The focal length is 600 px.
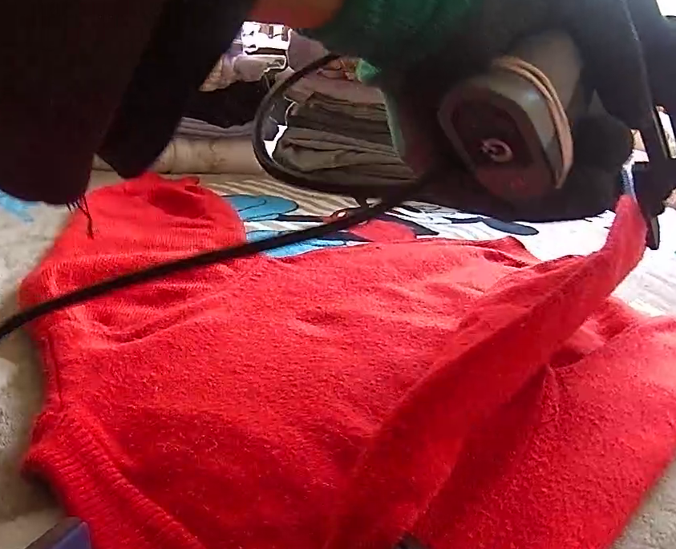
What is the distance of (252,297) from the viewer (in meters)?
0.297

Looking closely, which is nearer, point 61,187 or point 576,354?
point 61,187

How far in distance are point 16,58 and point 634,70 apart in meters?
0.182

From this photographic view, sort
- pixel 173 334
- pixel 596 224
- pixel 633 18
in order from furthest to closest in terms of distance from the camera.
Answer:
pixel 596 224, pixel 173 334, pixel 633 18

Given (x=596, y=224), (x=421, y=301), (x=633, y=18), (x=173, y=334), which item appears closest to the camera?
(x=633, y=18)

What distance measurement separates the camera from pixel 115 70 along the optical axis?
108mm

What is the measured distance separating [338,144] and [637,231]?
42.0 cm

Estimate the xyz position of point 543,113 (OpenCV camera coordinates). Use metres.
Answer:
(0.056, -0.044, 0.150)

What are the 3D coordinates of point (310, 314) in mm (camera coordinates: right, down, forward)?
(-13, 19, 288)

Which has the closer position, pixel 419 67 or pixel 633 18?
pixel 419 67

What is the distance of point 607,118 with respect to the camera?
0.186 meters

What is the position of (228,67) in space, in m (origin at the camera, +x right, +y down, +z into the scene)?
(-0.107, -0.222, 0.601)

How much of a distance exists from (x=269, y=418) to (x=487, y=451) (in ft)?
0.247

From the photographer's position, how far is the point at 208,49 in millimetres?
119

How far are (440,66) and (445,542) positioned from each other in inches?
5.16

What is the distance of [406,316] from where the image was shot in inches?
11.69

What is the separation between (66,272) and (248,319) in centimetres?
9.7

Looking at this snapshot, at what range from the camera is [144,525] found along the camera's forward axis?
0.148 m

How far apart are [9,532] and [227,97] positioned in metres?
0.549

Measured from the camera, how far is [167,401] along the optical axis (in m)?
0.204

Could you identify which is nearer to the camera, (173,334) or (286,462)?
(286,462)

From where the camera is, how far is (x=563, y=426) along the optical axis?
204 millimetres

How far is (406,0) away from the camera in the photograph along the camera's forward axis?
14.2 centimetres
